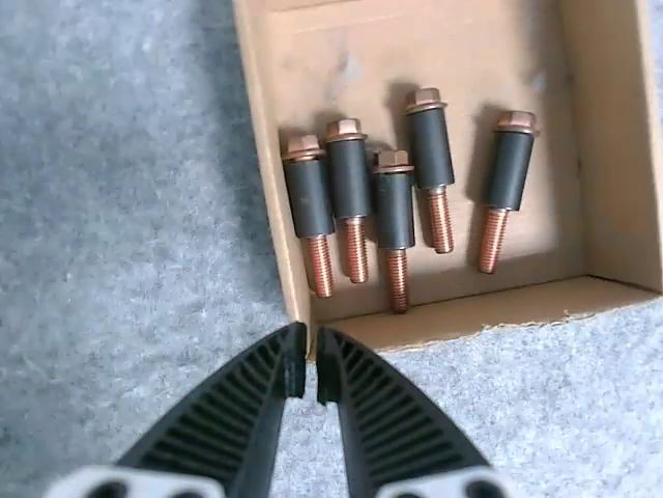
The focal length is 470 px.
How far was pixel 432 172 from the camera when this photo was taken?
21.1cm

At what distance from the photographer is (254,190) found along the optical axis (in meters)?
0.225

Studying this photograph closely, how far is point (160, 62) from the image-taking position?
21.8 centimetres

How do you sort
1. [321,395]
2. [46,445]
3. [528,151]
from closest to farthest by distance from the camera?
[321,395] → [528,151] → [46,445]

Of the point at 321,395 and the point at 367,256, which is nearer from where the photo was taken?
the point at 321,395

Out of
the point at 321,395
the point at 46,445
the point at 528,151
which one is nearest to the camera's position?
the point at 321,395

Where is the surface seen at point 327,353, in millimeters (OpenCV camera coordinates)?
(-4, 26, 115)

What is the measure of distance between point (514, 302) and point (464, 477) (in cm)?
14.7

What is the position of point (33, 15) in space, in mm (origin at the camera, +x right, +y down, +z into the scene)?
(-143, -108, 214)

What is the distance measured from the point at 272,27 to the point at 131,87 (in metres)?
0.072

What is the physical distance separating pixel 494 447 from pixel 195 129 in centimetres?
21.6

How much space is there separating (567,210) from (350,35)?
5.26 inches

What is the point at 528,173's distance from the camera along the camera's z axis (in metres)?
0.228

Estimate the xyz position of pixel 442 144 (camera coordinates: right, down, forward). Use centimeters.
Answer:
(4.5, -4.7, 21.1)

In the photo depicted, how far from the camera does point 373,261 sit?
0.747ft

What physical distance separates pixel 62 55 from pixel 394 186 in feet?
0.539

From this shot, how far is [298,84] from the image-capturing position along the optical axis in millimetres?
219

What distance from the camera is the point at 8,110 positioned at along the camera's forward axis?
217mm

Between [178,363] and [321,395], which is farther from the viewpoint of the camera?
[178,363]

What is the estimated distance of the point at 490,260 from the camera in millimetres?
222

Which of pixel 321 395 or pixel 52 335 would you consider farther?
pixel 52 335

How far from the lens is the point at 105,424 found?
0.756 ft

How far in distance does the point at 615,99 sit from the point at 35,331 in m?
0.284
